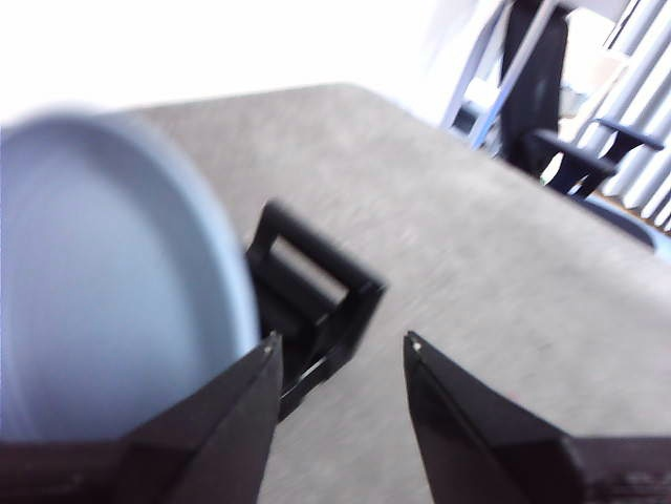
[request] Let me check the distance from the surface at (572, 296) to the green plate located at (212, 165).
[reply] I can't spot any green plate.
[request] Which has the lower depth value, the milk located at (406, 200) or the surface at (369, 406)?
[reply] I'd need a view that shows the milk, and this one doesn't.
